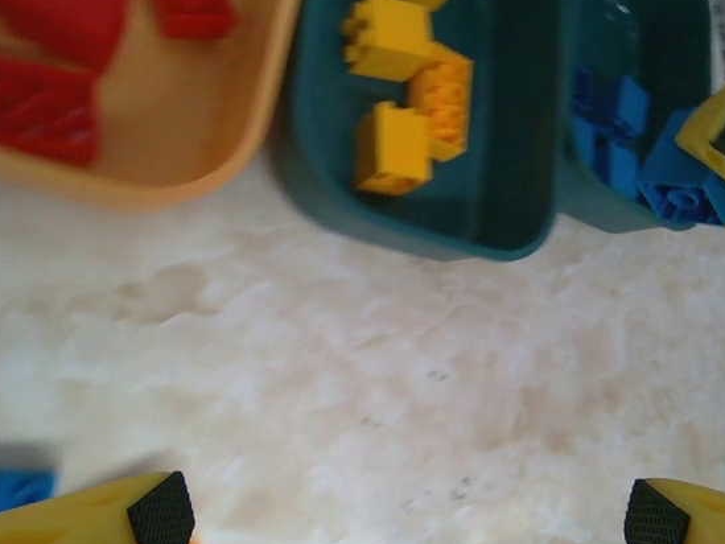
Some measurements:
If the robot visits the blue lego at pixel <682, 189> first and then the yellow lego at pixel <384, 29>, which way does it travel between them, right or left?
left
In a mirrored, selfie-style preview of this shot, which way from the yellow lego at pixel <384, 29> is the blue lego at pixel <682, 189>: left or right?
left
Would a small rightward shift of the gripper, as seen by the wrist camera, take it toward or away from the red lego at pixel <41, 103>?
away from
If the robot must leave behind whichever item appears nearer the bottom of the photo, which of the red lego at pixel <41, 103> or the blue lego at pixel <682, 189> does it take?
the red lego
If this image were rotated 180 degrees, which side of the gripper would the red lego at pixel <41, 103> be on, left or right?
right
